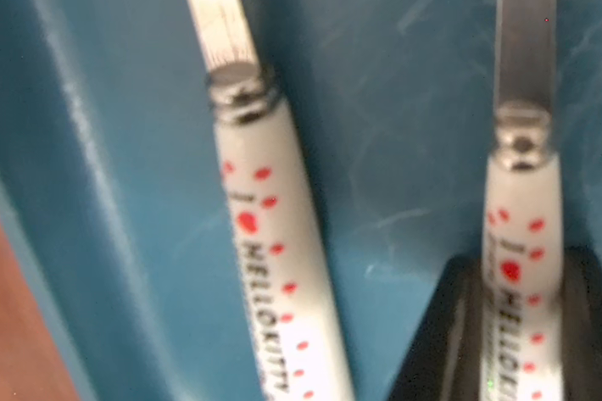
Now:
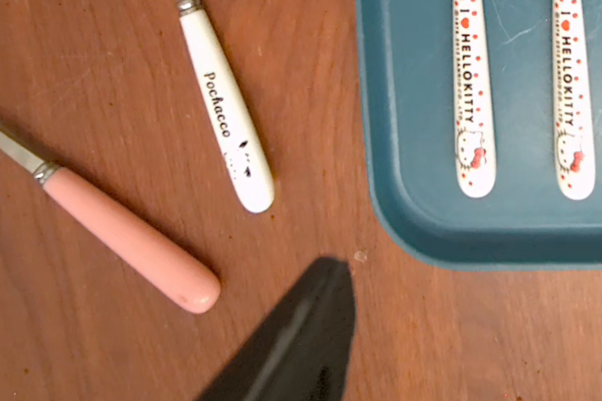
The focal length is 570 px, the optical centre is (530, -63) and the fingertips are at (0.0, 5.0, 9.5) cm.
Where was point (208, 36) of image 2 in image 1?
out of view
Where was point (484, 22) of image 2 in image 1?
[309, 196]
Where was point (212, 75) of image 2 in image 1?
out of view
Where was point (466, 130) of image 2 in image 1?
[277, 400]
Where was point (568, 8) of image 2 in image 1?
[520, 237]
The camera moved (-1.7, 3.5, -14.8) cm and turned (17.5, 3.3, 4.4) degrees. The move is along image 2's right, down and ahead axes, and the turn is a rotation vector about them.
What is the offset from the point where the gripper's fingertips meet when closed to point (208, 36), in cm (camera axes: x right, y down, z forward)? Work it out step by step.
Match in image 1: out of view, so can't triangulate
Estimated depth: about 22.1 cm
Right of the camera: about -12.5 cm
Down from the camera: about 3.6 cm
Offset = (right, down, depth) - fingertips = (-12.5, 3.6, 22.1) - (0.0, 5.0, 9.5) = (-12.5, -1.4, 12.6) cm
Between the fingers? no
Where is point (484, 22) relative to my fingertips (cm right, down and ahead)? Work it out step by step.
Match in image 1: (309, 196)
Lens distortion: small
Without the rotation = (309, 196) rotated by (-17.5, -3.3, -4.4) degrees = (247, 485)
Shift in y = 485 - 22 = 463 px
Pixels from centre = 485 - (-63) = 548 px
Depth = (focal length * move down - pixels from centre * move ahead) / shift = (570 * 3.5 - 548 * (-14.8)) / 463 = (1995 - (-8110.4)) / 463 = 10105.4 / 463 = 21.8 cm
Right of the camera: about -1.8 cm
Down from the camera: about 3.0 cm
Offset = (right, down, depth) - fingertips = (-1.8, 3.0, 21.8) - (0.0, 5.0, 9.5) = (-1.8, -2.0, 12.3) cm
Between the fingers? no
